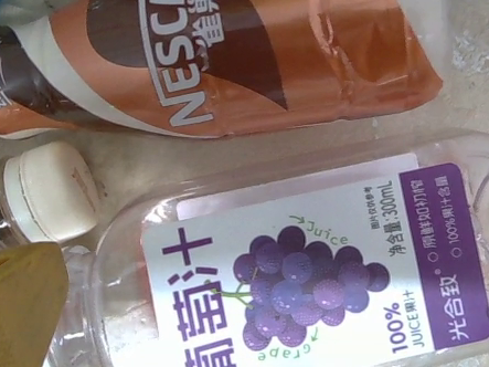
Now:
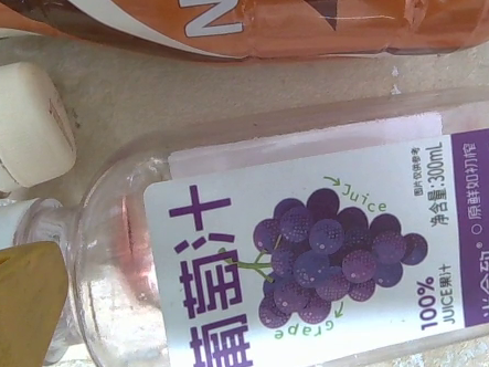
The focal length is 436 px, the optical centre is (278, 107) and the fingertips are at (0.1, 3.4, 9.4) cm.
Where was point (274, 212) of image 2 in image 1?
[249, 248]
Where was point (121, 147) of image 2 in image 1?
[128, 203]
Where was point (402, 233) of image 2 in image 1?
[364, 263]
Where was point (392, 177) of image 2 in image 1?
[350, 213]
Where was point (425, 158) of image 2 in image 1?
[377, 195]
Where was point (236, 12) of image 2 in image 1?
[206, 106]
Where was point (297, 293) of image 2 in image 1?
[275, 319]
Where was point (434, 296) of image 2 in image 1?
[402, 321]
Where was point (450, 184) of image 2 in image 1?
[403, 217]
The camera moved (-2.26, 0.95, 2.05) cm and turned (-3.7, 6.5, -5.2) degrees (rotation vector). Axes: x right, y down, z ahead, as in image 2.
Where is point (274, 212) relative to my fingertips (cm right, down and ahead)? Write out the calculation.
Match in image 1: (249, 248)
Lens distortion: small
With the camera's turn undone = (249, 248) rotated by (3.7, -6.5, 5.2) degrees = (188, 214)
Shift in x = 188 − 274 = -86 px
Pixels from centre = 188 − 278 = -90 px
Depth = (focal length × move right − pixels from centre × move ahead) / shift = (436 × (-2.26) − (-90) × 2.05) / (-86) = (-985.36 − (-184.5)) / (-86) = -800.86 / (-86) = 9.3 cm
Right of the camera = (x − centre x) × depth / focal length = (274 − 278) × 9.3 / 436 = -0.1 cm
Down from the camera = (y − centre y) × depth / focal length = (212 − 107) × 9.3 / 436 = 2.2 cm
From the fingertips = (right, down, depth) − fingertips = (-0.1, 2.2, 9.3) − (0.1, 3.4, 9.4) = (-0.2, -1.2, -0.1) cm
Between the fingers? maybe
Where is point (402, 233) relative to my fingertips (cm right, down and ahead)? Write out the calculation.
Match in image 1: (364, 263)
Lens distortion: small
With the camera's turn undone = (364, 263) rotated by (3.7, -6.5, 5.2) degrees = (300, 235)
Shift in x = 300 − 402 = -102 px
Pixels from centre = 300 − 278 = 22 px
Depth = (focal length × move right − pixels from centre × move ahead) / shift = (436 × (-2.26) − 22 × 2.05) / (-102) = (-985.36 − 45.1) / (-102) = -1030.46 / (-102) = 10.1 cm
Right of the camera = (x − centre x) × depth / focal length = (402 − 278) × 10.1 / 436 = 2.9 cm
Down from the camera = (y − centre y) × depth / focal length = (233 − 107) × 10.1 / 436 = 2.9 cm
From the fingertips = (right, down, depth) − fingertips = (2.9, 2.9, 10.1) − (0.1, 3.4, 9.4) = (2.8, -0.5, 0.7) cm
Between the fingers? maybe
